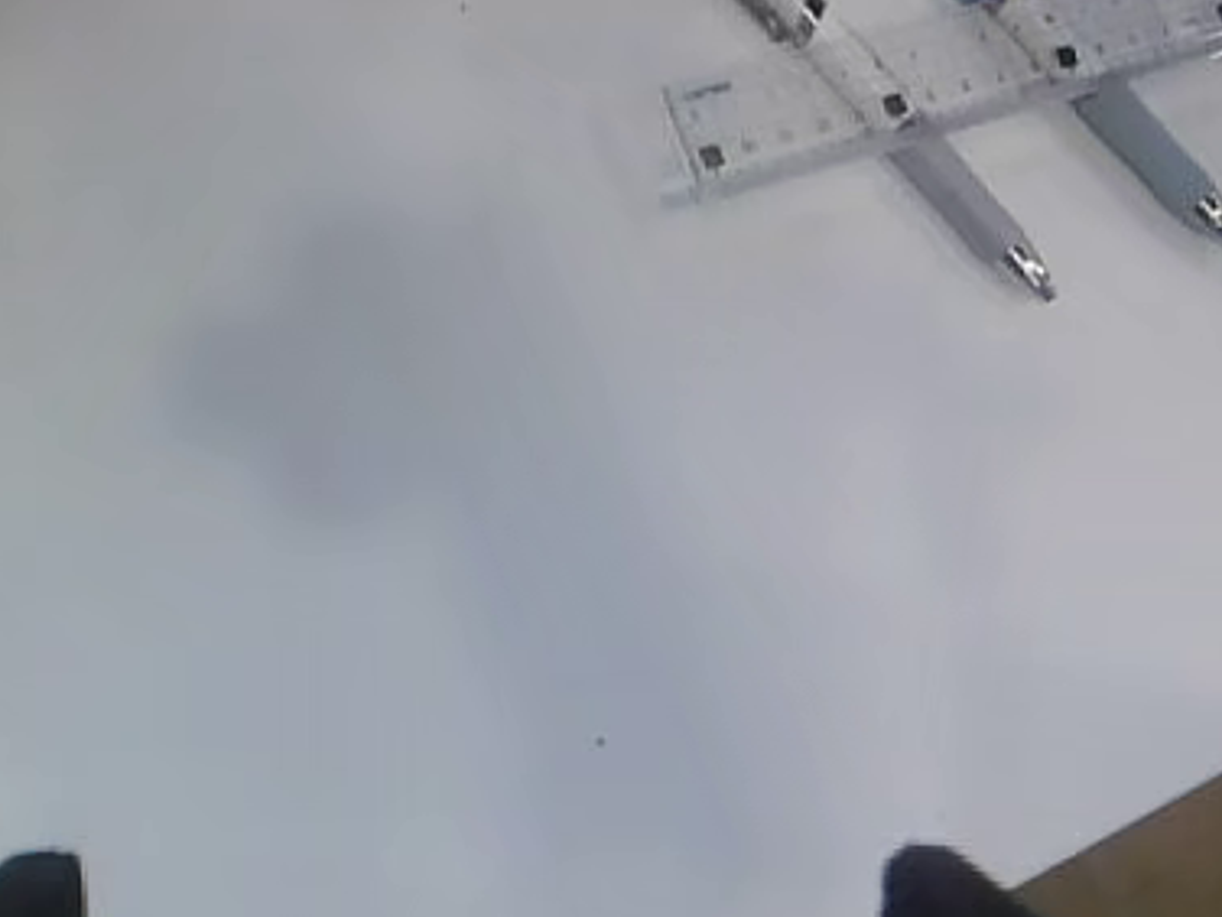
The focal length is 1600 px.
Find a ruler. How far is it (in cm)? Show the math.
Location: (788, 115)
Opposite edges: (938, 17), (966, 124)
Size in the image = √((966 - 938)² + (124 - 17)²) = 111 px
Actual size ≈ 2.9 cm
Distance = focal length · actual size / size in the image = 1600 · 2.9 / 111 = 41.8 cm
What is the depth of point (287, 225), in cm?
35.5
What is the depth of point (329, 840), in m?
0.33
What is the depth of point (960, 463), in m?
0.38
